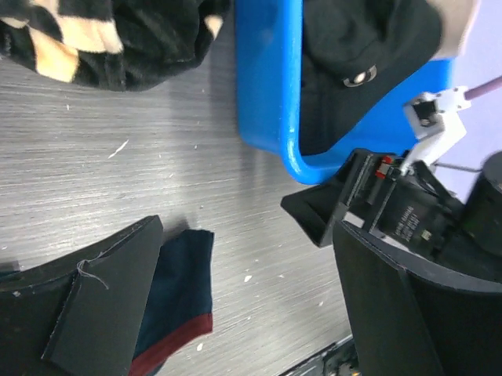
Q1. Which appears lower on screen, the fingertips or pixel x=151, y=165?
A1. The fingertips.

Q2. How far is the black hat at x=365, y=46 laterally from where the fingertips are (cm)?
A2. Right by 12.3 centimetres.

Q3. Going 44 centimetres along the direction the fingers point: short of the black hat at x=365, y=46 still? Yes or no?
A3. No.

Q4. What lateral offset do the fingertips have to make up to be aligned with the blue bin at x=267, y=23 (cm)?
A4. Right by 1.7 centimetres.

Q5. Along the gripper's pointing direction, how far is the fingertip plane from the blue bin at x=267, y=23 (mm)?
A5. About 216 millimetres.

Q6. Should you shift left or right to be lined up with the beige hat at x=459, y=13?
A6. Right.

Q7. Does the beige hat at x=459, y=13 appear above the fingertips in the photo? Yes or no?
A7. Yes.

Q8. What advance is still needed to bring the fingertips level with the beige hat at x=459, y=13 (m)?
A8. About 0.323 metres.

